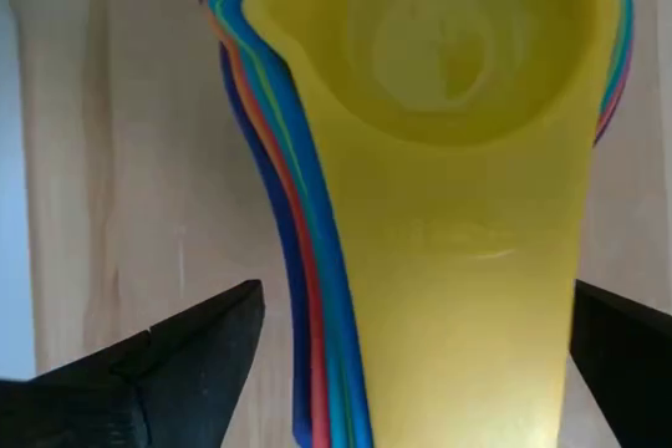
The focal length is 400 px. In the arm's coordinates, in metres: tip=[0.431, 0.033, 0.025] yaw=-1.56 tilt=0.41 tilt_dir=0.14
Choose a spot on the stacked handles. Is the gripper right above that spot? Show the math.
Stacked handles: pixel (454, 336)
Spot straight below the gripper: (407, 295)
Gap right in the image ≈ 0.007 m
Gap up in the image ≈ -0.002 m
Image right, in the arm's axes = (cos(yaw), sin(yaw)) = (cos(-1.56), sin(-1.56)) = (0.011, -1.000)
Image up, in the arm's axes = (-sin(yaw), cos(yaw)) = (1.000, 0.011)
Move = gap right * image right + gap up * image up = 0.007 * (0.011, -1.000) + (-0.002) * (1.000, 0.011) = (-0.002, -0.007) m
Target = tip + move = (0.431, 0.033) + (-0.002, -0.007) = (0.429, 0.026) m
Length of the move = sqrt((-0.002)^2 + (-0.007)^2) = 0.007 m
Lined up (within 0.02 m)? 0.007 < 0.02, so yes
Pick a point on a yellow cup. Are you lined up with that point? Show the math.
Yellow cup: pixel (467, 75)
Spot straight below the gripper: (407, 295)
Gap right in the image ≈ 0.009 m
Gap up in the image ≈ 0.044 m
Image right, in the arm's axes = (cos(yaw), sin(yaw)) = (cos(-1.56), sin(-1.56)) = (0.011, -1.000)
Image up, in the arm's axes = (-sin(yaw), cos(yaw)) = (1.000, 0.011)
Move = gap right * image right + gap up * image up = 0.009 * (0.011, -1.000) + 0.044 * (1.000, 0.011) = (0.044, -0.009) m
Target = tip + move = (0.431, 0.033) + (0.044, -0.009) = (0.475, 0.024) m
Length of the move = sqrt(0.044^2 + (-0.009)^2) = 0.045 m
Lined up (within 0.02 m)? 0.045 >= 0.02, so no
